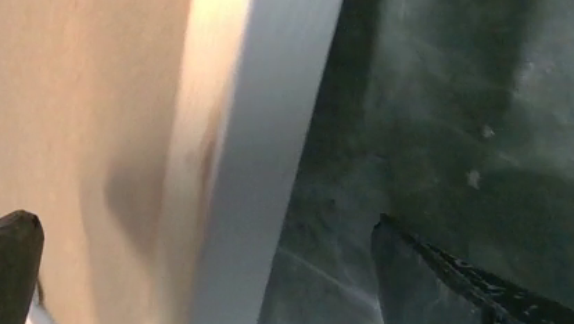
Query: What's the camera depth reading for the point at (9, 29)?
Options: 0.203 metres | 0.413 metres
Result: 0.203 metres
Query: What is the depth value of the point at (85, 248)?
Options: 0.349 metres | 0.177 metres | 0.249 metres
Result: 0.177 metres
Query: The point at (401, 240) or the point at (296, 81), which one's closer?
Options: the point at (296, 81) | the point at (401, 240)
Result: the point at (296, 81)
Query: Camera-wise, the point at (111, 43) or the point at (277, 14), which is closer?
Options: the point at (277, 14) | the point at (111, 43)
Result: the point at (277, 14)
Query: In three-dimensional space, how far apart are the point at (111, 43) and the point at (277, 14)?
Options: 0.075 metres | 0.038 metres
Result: 0.075 metres
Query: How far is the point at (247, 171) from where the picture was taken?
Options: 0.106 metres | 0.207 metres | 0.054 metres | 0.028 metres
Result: 0.106 metres
